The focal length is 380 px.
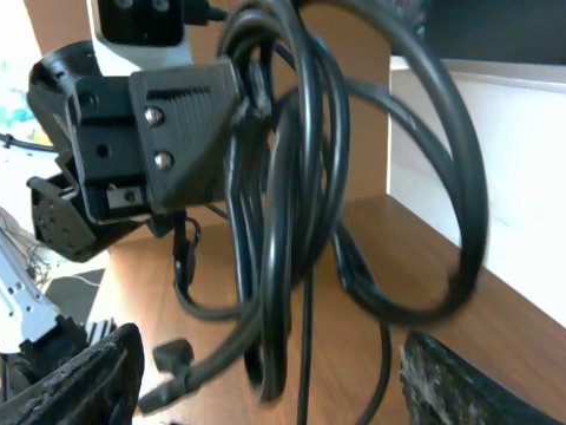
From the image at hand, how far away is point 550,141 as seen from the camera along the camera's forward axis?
59.9cm

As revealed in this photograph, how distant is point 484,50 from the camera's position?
2.691ft

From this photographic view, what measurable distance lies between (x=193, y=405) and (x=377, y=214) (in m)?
0.700

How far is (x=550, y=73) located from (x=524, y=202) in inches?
8.36

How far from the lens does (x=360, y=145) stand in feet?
3.551

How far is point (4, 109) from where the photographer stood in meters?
2.314

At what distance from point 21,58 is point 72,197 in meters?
2.564

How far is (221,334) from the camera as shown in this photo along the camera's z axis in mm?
680

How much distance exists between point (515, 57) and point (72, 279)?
100.05 inches

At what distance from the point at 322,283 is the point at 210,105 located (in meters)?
0.681

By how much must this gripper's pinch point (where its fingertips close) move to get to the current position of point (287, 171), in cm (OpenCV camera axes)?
(0.3, -4.5, 0.7)

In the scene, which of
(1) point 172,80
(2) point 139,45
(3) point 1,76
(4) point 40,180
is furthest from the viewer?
(3) point 1,76

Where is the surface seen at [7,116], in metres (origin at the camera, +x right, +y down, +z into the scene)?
(-1.717, -0.599, 2.335)

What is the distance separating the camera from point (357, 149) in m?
1.087

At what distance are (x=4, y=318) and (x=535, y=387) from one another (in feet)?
2.279

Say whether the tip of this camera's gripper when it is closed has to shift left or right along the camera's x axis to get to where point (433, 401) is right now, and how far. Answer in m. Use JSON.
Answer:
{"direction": "right", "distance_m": 0.033}

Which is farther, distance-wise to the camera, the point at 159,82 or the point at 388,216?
the point at 388,216

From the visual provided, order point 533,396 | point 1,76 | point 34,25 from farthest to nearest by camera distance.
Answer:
point 1,76 > point 34,25 > point 533,396

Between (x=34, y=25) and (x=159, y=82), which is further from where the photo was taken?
(x=34, y=25)

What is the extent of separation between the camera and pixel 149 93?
0.562 feet

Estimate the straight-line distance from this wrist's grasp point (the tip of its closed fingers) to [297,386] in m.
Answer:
0.521

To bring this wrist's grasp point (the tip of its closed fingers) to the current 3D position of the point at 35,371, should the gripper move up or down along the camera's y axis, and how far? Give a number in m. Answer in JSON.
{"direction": "down", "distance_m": 0.153}

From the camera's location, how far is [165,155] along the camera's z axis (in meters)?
0.170

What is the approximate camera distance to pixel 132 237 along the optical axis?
3.439 feet

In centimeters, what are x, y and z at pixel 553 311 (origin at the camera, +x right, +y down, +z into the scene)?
(45.5, 16.6, 64.7)

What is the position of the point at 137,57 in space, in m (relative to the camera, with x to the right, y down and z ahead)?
(-0.077, -0.082, 0.199)

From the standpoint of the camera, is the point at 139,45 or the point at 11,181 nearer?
the point at 139,45
